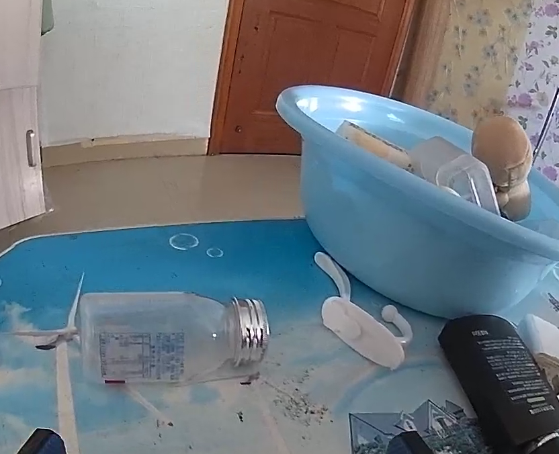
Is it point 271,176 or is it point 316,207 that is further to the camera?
point 271,176

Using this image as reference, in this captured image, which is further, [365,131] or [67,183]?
[67,183]

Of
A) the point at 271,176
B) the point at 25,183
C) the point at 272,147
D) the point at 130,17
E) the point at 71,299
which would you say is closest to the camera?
the point at 71,299

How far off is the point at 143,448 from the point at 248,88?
5.479 ft

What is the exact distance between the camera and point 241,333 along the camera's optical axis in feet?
0.556

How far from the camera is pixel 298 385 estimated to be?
184 mm

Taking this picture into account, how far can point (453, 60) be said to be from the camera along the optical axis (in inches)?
66.69

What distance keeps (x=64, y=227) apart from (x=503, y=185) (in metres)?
1.179

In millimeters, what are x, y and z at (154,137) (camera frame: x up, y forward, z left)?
(376, 1590, 488)

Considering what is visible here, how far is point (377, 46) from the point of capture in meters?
1.799

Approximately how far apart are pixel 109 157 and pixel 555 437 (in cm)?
164.1

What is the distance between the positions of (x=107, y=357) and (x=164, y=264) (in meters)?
0.097

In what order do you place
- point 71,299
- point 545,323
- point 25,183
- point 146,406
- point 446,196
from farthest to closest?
point 25,183 → point 545,323 → point 71,299 → point 446,196 → point 146,406

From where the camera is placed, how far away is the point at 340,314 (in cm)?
21.5

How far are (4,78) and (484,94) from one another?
1.712m

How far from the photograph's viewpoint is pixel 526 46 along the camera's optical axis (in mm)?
1350

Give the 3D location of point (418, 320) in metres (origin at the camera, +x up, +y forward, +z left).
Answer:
(-0.055, 0.249, -0.090)

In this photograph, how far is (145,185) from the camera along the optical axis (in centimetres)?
142.5

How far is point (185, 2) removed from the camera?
53.17 inches

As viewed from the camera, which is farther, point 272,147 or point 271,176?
point 272,147

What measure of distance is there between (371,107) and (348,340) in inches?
9.29

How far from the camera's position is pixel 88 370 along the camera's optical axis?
165mm

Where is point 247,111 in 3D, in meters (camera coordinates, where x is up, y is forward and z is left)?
(0.499, 1.729, 0.124)
